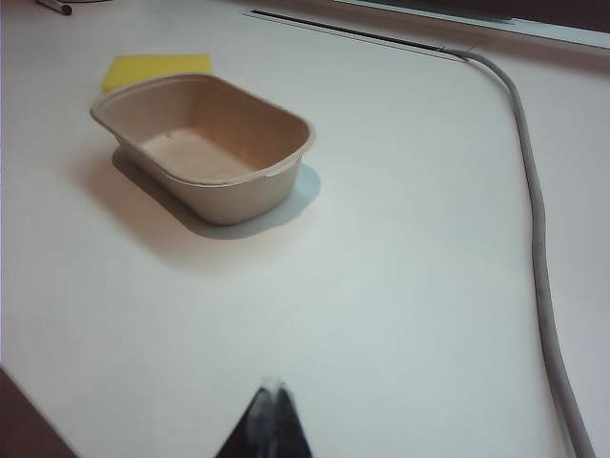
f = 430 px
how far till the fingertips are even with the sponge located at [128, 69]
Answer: 40.6 centimeters
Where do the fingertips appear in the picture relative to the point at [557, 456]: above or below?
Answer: above
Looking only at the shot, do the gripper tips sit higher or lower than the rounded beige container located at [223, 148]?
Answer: lower
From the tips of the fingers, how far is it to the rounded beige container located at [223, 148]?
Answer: 31.7 centimeters
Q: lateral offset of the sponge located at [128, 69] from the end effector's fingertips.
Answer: 18.9 centimeters to the left
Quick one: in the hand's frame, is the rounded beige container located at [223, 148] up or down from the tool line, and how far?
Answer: 6.0 centimeters down
